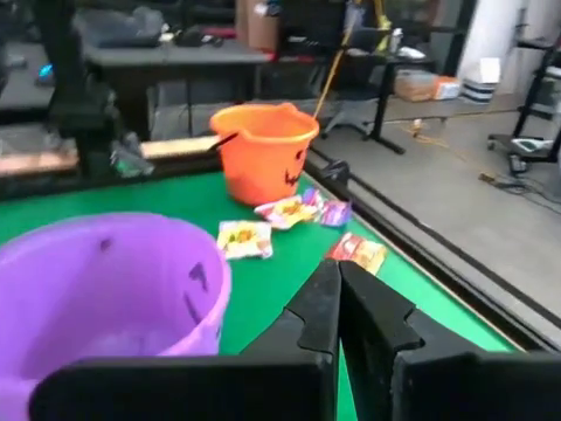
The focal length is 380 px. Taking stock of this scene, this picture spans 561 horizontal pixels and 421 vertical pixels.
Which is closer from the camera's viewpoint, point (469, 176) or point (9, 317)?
point (9, 317)

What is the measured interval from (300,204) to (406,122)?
3887mm

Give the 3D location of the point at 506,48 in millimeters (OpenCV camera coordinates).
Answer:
(3144, -2251, 5017)

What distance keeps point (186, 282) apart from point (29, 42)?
1273 mm

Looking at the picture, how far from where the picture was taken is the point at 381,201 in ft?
8.097

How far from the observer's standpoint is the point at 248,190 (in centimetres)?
60.8

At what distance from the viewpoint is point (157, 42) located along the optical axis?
1.026 metres

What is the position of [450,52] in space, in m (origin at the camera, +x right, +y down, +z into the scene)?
(2.513, -2.338, 5.404)

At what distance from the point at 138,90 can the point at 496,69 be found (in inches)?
218.78

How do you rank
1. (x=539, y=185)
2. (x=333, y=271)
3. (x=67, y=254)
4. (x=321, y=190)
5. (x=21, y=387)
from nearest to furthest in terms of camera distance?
(x=333, y=271) < (x=21, y=387) < (x=67, y=254) < (x=321, y=190) < (x=539, y=185)

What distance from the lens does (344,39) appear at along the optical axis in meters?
2.520

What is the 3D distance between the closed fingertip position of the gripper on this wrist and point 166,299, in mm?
303

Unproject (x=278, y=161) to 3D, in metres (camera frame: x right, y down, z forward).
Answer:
(-0.001, -0.073, 0.573)

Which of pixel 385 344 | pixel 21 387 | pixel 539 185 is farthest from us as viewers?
pixel 539 185

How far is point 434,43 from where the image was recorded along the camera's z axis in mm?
5301

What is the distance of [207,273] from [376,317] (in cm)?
27.4

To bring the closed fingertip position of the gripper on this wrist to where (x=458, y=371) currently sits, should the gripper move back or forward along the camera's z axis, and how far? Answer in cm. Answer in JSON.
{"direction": "back", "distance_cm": 6.9}

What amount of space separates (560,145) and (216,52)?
130.08 inches

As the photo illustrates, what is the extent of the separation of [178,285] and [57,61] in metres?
0.365

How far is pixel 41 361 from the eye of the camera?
1.097 feet

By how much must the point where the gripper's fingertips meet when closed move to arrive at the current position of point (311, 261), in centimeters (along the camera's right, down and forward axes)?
(2.5, 5.1, 41.5)

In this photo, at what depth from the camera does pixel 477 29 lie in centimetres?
508.9

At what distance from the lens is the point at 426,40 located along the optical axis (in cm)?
519.5

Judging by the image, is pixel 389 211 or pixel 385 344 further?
pixel 389 211

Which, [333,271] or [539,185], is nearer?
[333,271]

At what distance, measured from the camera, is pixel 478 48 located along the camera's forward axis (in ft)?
16.989

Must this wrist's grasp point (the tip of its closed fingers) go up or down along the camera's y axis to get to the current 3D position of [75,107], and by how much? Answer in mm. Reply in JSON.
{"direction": "up", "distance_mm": 167}
